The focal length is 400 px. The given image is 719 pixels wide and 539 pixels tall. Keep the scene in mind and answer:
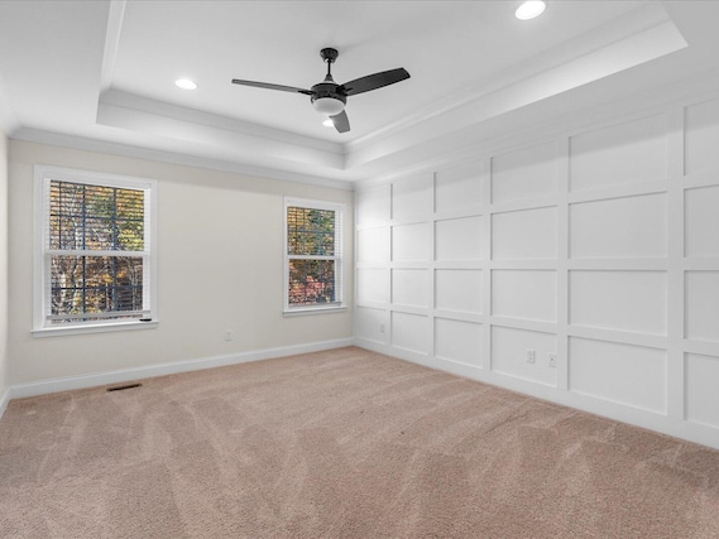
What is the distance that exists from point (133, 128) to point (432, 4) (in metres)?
2.85

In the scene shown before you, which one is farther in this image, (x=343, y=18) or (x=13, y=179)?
(x=13, y=179)

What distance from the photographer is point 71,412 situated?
3.30m

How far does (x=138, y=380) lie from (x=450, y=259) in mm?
3537

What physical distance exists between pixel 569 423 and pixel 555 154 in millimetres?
2234

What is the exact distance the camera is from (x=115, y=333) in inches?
162

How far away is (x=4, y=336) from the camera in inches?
135

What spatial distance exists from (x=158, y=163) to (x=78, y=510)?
3.40m

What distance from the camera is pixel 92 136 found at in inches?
154

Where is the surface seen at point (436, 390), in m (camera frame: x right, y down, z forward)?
(0.74, 1.16, 3.76)

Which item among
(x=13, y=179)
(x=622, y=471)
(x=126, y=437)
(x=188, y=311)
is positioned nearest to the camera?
(x=622, y=471)

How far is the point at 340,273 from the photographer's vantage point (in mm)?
5801

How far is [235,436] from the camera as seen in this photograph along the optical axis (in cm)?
281

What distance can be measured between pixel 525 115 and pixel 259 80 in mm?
2219

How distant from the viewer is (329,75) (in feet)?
9.18

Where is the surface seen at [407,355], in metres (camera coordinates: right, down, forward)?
(0.61, 1.07, 4.93)

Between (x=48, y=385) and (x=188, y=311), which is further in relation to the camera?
(x=188, y=311)

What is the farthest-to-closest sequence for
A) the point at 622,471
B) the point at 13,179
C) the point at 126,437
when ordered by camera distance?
the point at 13,179 → the point at 126,437 → the point at 622,471

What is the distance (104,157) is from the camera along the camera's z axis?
4.06 meters

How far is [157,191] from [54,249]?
1076mm

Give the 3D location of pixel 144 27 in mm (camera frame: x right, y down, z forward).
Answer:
(-1379, -1562, 2596)

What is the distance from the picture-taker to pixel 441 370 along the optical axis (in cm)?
446

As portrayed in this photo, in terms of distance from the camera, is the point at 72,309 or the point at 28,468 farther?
the point at 72,309
